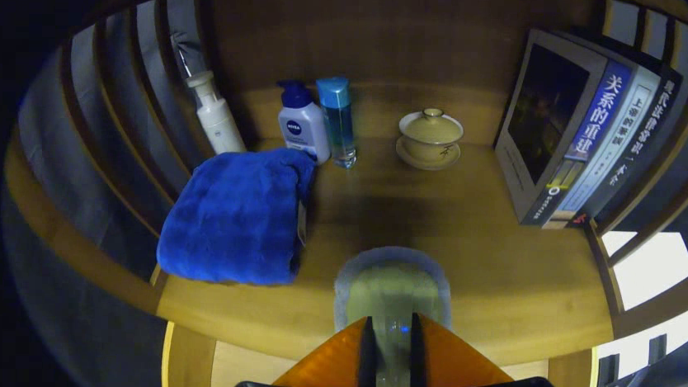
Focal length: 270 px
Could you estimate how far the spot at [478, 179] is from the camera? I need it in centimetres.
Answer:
About 32.4 cm
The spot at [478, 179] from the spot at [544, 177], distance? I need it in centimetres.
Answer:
About 11.4 cm
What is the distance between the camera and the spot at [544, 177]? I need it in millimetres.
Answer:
About 211 mm
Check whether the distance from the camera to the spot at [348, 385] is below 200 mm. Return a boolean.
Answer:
True
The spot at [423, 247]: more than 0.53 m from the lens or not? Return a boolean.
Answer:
False
